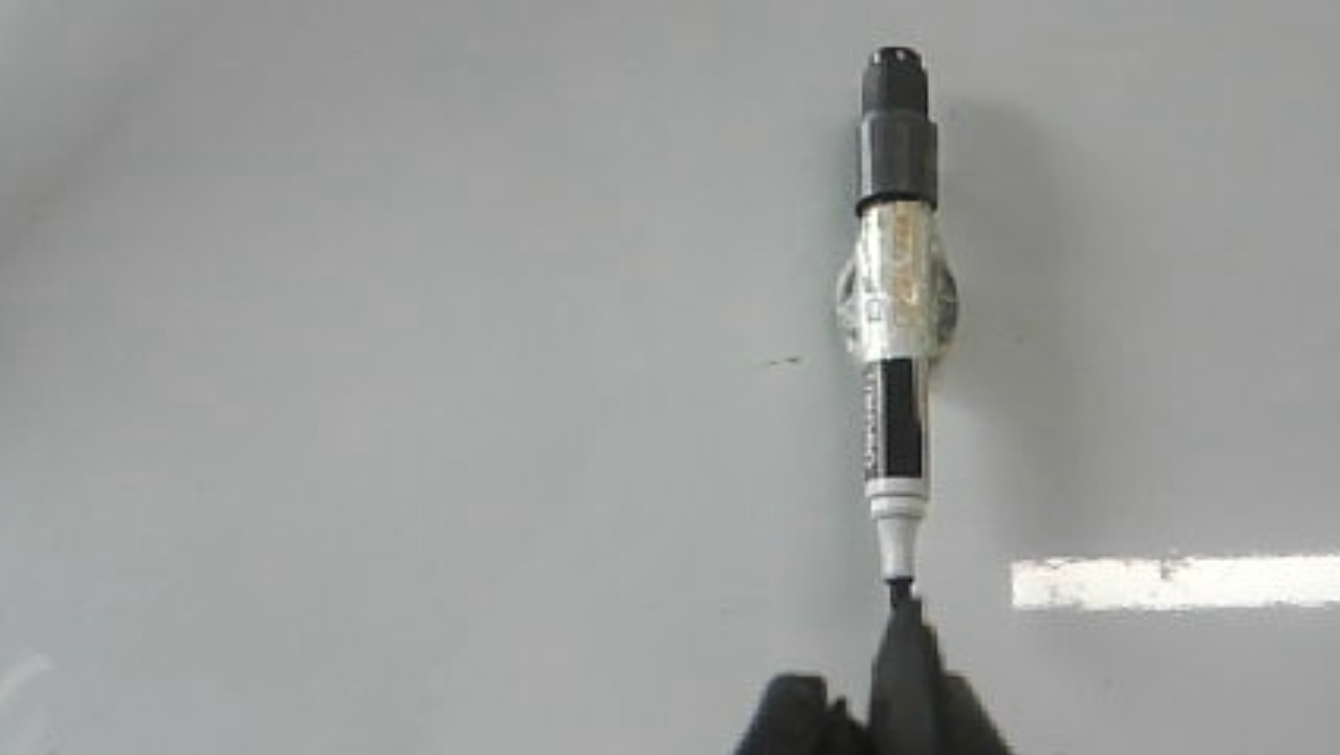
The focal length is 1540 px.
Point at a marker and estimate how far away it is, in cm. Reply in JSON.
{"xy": [894, 290], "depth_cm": 35.2}
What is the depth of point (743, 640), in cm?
36.9
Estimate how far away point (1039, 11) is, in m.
0.395
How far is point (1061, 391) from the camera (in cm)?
37.8
